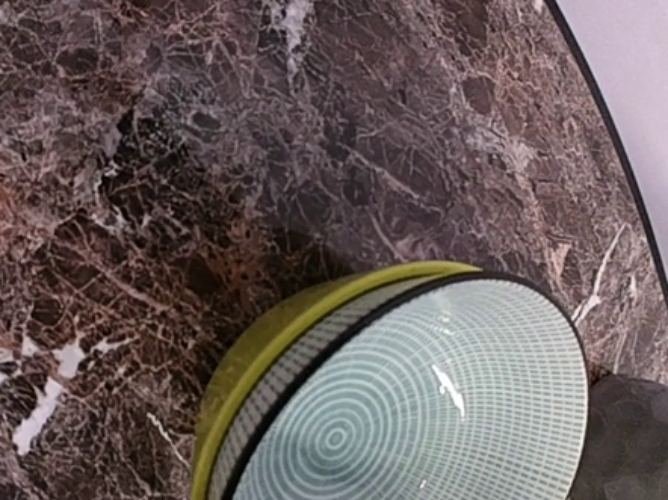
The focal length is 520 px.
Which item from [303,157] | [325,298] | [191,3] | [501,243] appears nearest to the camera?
[325,298]

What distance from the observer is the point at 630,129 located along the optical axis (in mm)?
257

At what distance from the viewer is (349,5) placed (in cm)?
15.9

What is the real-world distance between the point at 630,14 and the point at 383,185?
0.536 ft

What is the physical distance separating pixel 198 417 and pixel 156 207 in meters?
0.06

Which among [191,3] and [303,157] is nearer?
[191,3]

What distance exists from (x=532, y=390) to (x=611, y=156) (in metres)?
0.16

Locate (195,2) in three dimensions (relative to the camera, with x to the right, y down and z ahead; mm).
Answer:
(-39, -72, 135)

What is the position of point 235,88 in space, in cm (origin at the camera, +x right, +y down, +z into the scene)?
(-2.8, -4.7, 14.4)

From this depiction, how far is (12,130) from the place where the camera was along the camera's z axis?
115 millimetres

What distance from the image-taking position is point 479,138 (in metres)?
0.19

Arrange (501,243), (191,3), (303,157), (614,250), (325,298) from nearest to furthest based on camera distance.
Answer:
1. (325,298)
2. (191,3)
3. (303,157)
4. (501,243)
5. (614,250)

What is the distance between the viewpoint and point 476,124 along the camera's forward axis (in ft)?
0.62

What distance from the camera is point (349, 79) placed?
0.531 ft

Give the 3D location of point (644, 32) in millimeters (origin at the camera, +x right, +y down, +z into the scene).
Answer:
(154, -106, 209)

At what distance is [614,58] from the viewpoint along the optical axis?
0.764 feet

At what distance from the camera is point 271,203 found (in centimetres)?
15.3

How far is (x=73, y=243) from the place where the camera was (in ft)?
0.41

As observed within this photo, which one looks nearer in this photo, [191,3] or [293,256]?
[191,3]

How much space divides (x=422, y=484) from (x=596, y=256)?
0.15 metres

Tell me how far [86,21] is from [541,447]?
0.18m

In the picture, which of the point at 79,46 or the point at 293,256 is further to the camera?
the point at 293,256

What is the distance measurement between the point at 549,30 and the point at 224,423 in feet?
0.69
